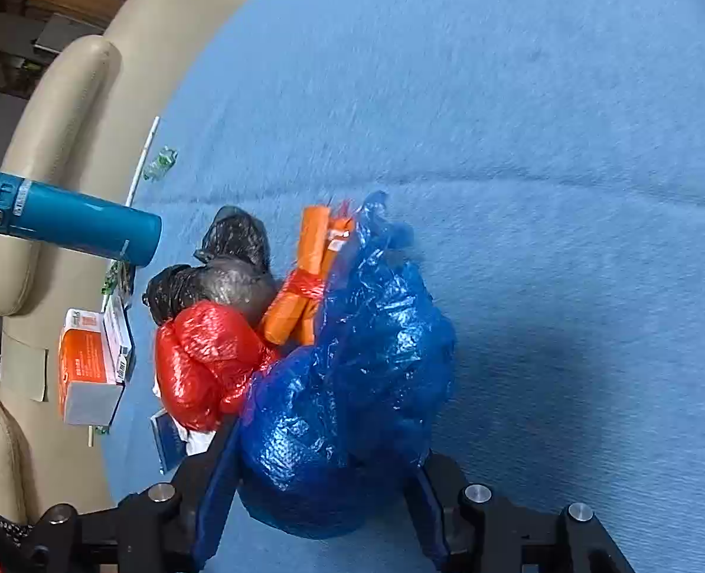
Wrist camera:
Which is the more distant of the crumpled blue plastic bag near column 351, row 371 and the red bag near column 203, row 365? The red bag.
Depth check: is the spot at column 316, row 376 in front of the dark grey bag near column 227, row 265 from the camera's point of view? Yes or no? Yes.
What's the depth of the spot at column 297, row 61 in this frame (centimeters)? Roughly 26.4cm.
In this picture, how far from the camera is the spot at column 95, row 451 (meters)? Roughly 0.549m.
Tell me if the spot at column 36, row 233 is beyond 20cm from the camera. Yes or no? Yes.
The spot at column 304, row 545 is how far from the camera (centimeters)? Roughly 15.3cm.
